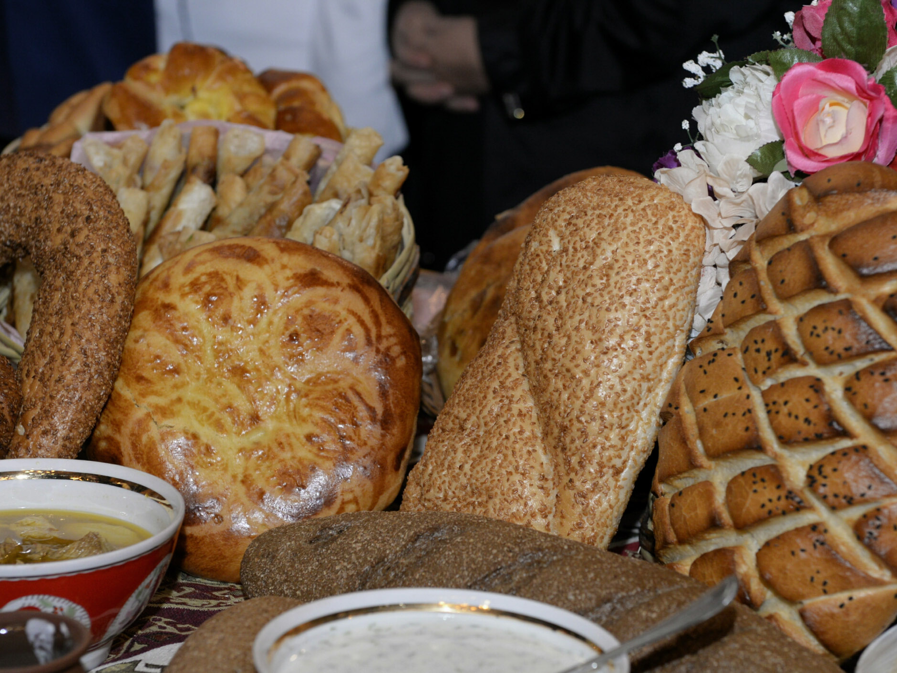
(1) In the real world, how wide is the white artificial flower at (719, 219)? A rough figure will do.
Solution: 75 mm
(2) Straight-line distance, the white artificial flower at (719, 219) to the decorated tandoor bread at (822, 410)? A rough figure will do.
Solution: 176 mm
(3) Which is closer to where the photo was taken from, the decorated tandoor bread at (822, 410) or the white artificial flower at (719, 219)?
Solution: the decorated tandoor bread
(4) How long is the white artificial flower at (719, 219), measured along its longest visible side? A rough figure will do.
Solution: 108 mm
